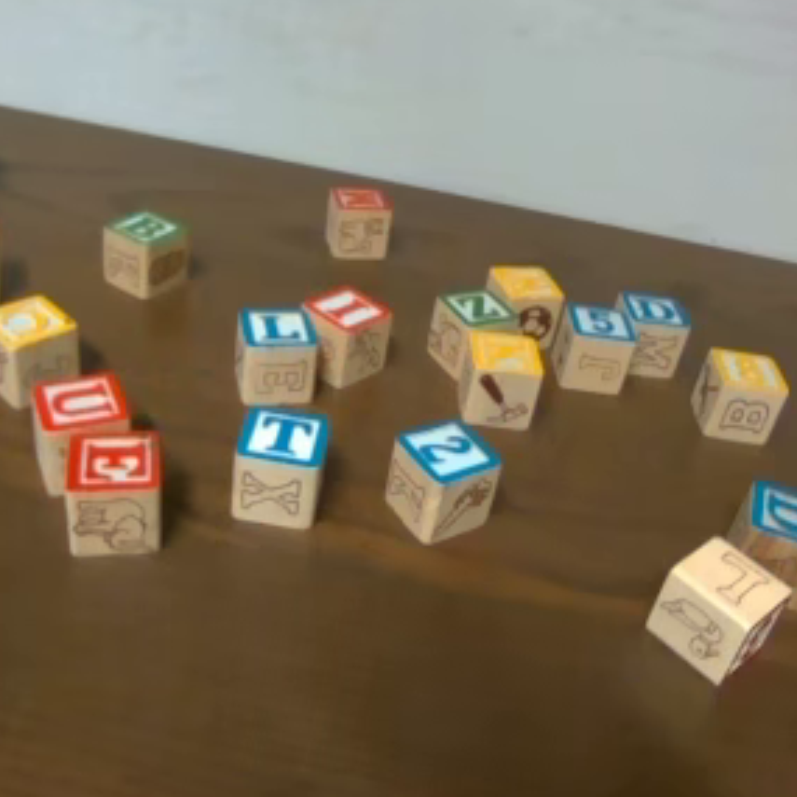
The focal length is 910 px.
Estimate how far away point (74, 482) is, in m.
0.288
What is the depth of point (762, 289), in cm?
55.1
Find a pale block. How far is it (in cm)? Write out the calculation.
Location: (278, 454)
Edge pixels: (269, 524), (287, 411)
Span in pixels = sqrt((287 - 269)^2 + (524 - 411)^2) = 114 px
Actual span ≈ 4.1 cm
Depth = focal length * actual span / span in pixels = 910 * 4.1 / 114 = 32.7 cm
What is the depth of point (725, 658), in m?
0.290
